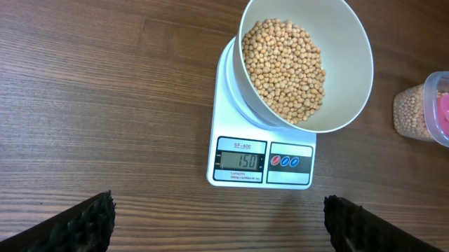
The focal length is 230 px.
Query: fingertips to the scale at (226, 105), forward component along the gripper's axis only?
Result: 19.6 centimeters.
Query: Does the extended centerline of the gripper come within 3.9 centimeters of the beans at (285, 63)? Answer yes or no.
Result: No.
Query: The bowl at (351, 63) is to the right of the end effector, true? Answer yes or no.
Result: Yes.
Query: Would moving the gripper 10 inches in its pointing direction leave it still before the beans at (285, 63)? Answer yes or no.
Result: No.
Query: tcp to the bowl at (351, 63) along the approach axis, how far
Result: 21.5 centimeters.
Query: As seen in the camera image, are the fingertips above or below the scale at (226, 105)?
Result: Below.
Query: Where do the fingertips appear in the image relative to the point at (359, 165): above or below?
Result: Below.
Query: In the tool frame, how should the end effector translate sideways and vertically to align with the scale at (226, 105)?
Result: Right: 0.1 centimeters and down: 2.9 centimeters.
